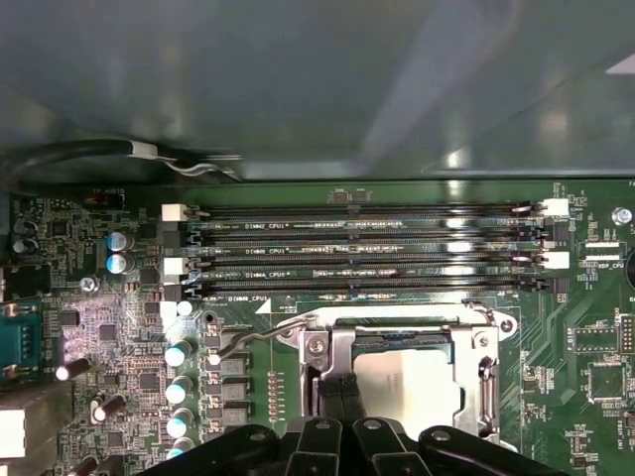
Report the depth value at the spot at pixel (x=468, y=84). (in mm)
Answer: 75 mm, roughly.
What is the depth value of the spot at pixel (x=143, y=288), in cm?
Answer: Close to 16.4 cm.
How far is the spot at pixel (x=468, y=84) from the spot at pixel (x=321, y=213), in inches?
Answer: Roughly 3.7 in in a straight line.
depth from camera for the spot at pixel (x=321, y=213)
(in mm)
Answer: I'd say 164 mm.
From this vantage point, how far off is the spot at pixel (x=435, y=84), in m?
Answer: It's about 0.076 m away.
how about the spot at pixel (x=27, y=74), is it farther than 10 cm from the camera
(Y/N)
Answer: N.
